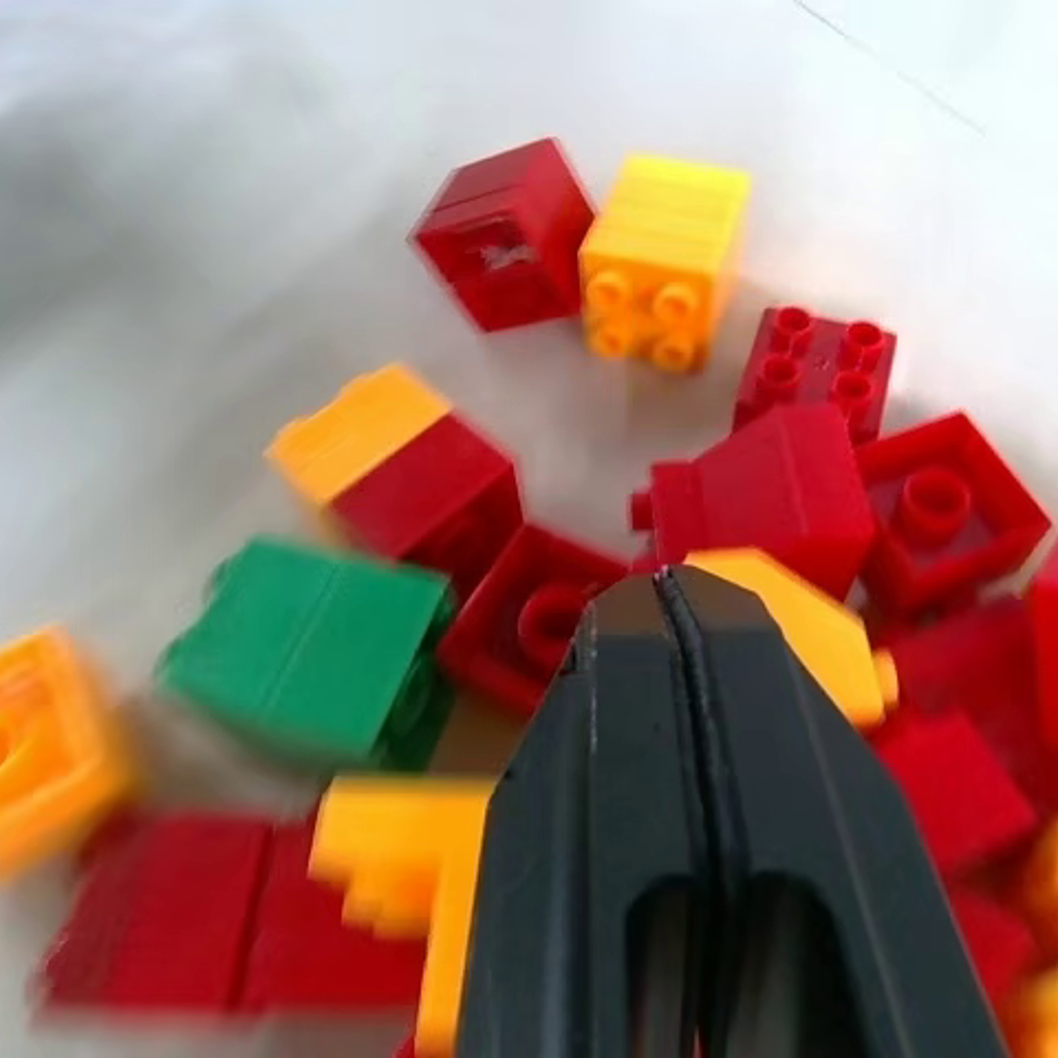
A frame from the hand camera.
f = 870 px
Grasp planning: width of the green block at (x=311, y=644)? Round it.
4 centimeters
